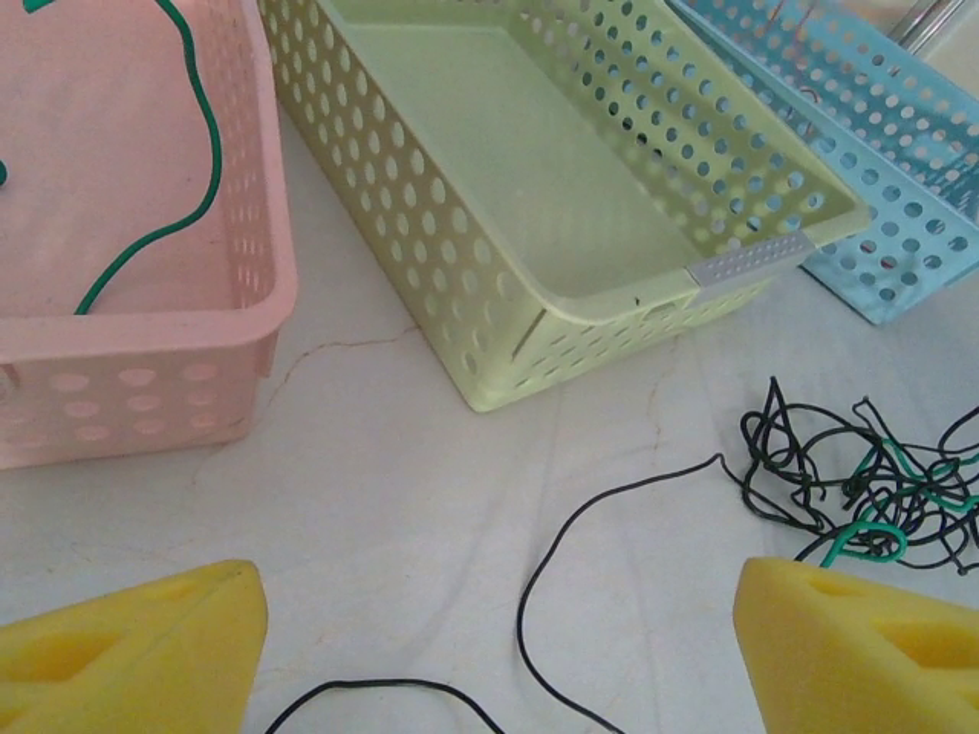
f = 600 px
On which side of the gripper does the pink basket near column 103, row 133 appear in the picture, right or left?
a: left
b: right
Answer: a
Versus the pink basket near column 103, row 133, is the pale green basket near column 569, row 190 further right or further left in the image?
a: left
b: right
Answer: b
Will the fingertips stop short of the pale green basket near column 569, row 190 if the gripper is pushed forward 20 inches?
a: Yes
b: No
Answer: b
